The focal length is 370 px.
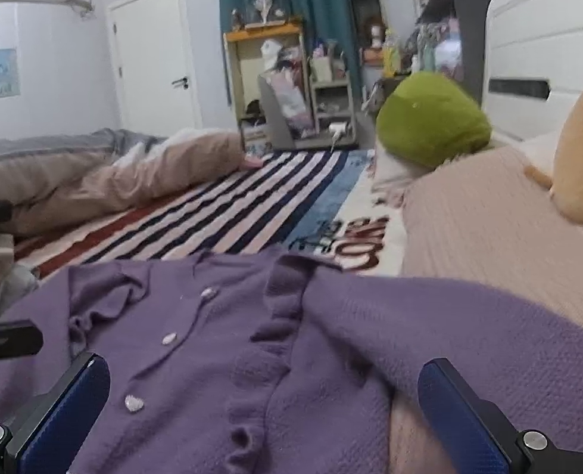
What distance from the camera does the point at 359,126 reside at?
112.53 inches

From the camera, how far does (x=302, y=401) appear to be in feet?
0.95

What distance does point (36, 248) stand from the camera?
72.9 centimetres

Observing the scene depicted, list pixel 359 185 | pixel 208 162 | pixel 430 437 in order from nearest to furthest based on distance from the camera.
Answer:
pixel 430 437 < pixel 359 185 < pixel 208 162

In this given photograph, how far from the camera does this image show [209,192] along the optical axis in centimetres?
104.5

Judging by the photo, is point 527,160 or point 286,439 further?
point 527,160

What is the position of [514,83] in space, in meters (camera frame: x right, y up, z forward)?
(0.705, 0.484, 0.922)

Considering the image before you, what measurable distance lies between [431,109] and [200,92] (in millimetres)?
2920

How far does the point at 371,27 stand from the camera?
2693mm

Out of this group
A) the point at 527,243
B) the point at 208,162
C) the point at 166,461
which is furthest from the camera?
the point at 208,162

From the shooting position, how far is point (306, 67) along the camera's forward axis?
2.71 m

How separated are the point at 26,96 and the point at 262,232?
113.79 inches

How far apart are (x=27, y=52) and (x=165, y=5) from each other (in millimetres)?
1404

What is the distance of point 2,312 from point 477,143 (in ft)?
3.01

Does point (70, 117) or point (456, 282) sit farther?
point (70, 117)

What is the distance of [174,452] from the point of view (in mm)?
243

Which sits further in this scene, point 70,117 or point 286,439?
point 70,117

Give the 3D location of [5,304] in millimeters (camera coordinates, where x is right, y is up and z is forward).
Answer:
(-419, -95, 413)

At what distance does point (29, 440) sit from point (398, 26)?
10.770 feet

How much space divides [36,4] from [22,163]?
9.549 ft

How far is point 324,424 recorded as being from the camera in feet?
0.84

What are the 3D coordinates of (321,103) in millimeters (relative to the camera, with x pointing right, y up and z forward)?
(254, 1086, 2854)

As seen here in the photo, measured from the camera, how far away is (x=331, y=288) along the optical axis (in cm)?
37.5
